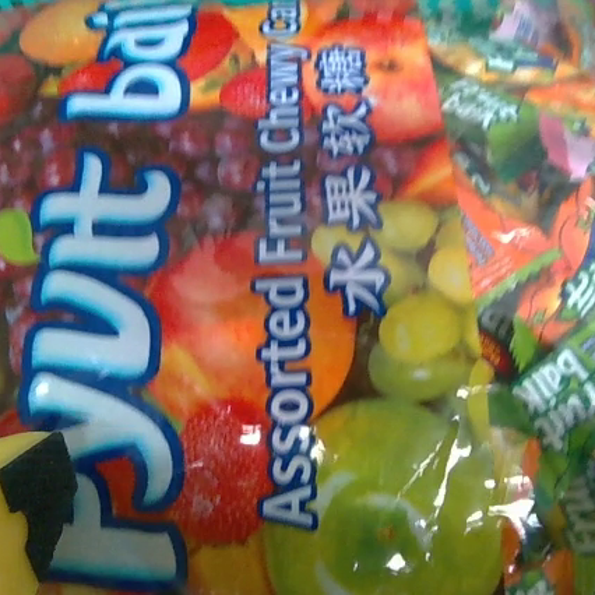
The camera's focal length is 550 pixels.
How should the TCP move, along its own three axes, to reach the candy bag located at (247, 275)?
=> 1.8 centimetres left, then 2.2 centimetres up, then 2.7 centimetres forward
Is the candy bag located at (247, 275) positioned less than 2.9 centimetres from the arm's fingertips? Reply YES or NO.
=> NO
